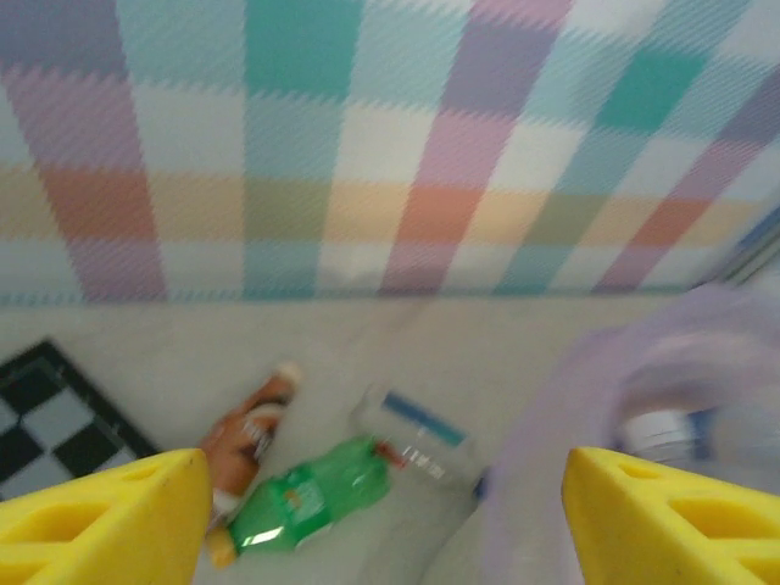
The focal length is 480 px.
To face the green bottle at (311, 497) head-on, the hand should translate 5.9 centimetres left and 25.1 centimetres down.
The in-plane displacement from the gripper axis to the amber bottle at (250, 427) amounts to 11.8 centimetres left and 22.0 centimetres down.
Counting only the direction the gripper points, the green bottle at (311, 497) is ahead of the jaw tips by 21.2 centimetres.
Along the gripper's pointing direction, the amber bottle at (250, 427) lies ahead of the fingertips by 26.2 centimetres.
